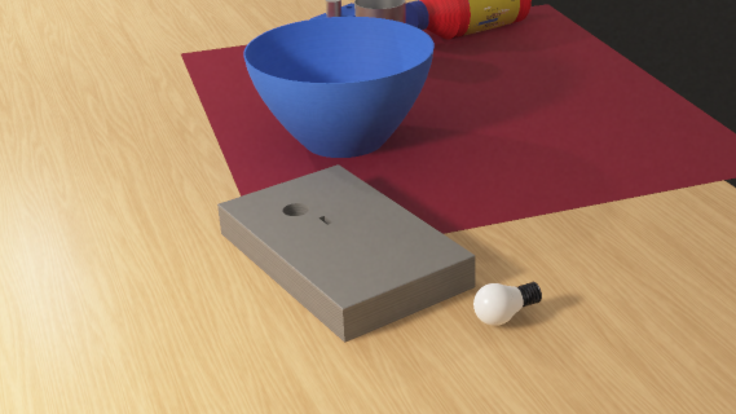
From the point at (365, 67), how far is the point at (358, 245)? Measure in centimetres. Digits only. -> 27.4
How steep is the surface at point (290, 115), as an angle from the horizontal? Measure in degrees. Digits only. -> 63
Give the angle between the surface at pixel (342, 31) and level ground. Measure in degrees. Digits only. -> 76
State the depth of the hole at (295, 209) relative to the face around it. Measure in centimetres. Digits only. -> 0.8
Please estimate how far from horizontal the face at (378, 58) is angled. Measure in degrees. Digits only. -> 65
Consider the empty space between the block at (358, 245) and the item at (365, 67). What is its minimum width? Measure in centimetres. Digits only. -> 3.7
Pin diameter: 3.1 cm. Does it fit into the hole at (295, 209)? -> No
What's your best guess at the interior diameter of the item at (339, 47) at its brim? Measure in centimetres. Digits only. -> 15.0
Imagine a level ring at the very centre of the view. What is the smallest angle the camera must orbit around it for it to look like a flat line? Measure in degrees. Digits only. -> 29
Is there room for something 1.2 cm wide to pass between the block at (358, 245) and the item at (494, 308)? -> Yes
